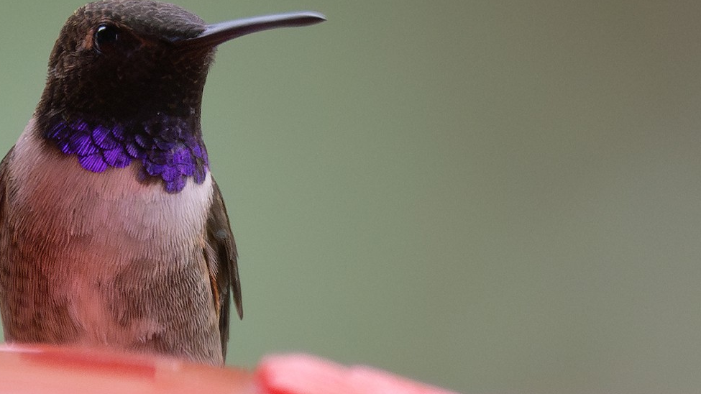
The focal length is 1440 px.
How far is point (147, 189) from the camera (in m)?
0.178
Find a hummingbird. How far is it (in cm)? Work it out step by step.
Position in the image: (120, 190)
Endpoints: (97, 345), (146, 1)
Apparent size = sqrt((146 - 97)^2 + (345 - 1)^2) = 347 px
Physical size ≈ 4.3 cm
Distance = focal length * physical size / apparent size = 1440 * 4.3 / 347 = 17.8 cm
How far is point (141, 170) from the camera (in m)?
0.179
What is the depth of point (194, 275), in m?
0.183
